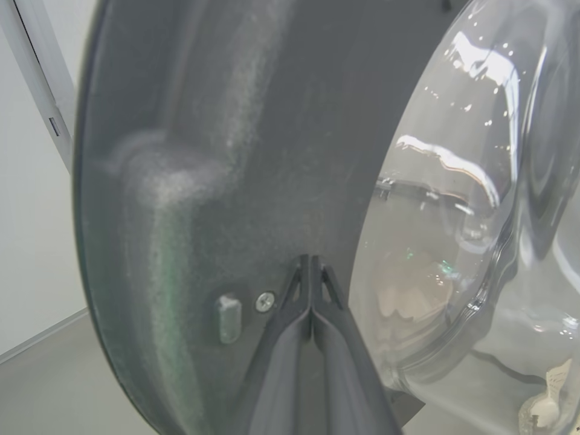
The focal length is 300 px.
viewer distance to the spot at pixel (32, 287) = 61.8 centimetres
camera depth of the spot at pixel (31, 301) = 62.4 centimetres
distance camera to the spot at pixel (74, 342) = 65.9 centimetres
